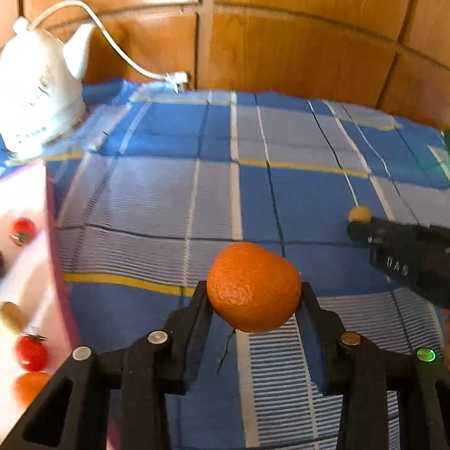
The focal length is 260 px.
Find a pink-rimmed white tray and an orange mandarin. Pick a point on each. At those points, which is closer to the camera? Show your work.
Pink-rimmed white tray: pixel (57, 263), depth ≈ 15.3 cm
Orange mandarin: pixel (253, 292), depth ≈ 9.8 cm
Depths: 9.8 < 15.3
Closer to the camera: orange mandarin
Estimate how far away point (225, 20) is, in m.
0.344
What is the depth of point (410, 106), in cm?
48.3
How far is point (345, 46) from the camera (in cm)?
38.6
